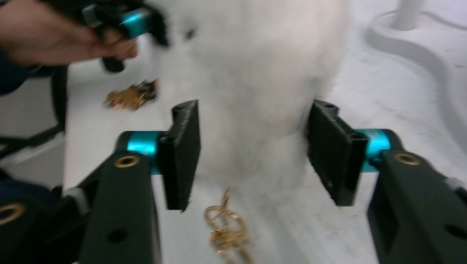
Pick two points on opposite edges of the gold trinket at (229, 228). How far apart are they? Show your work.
Actual size ≈ 2.2 cm
Edges: (210, 233), (244, 225)
Apparent size = √((244 − 210)² + (233 − 225)²) = 35 px
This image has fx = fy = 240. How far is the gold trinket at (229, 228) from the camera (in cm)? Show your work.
Distance from the camera = focal length × actual size ÷ apparent size = 240 × 2.2 ÷ 35 = 15.1 cm
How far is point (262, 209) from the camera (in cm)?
15.5
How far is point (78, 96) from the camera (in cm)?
30.4
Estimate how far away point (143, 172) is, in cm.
6.8
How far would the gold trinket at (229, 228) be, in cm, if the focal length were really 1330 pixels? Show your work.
Distance from the camera = focal length × actual size ÷ apparent size = 1330 × 2.2 ÷ 35 = 83.6 cm
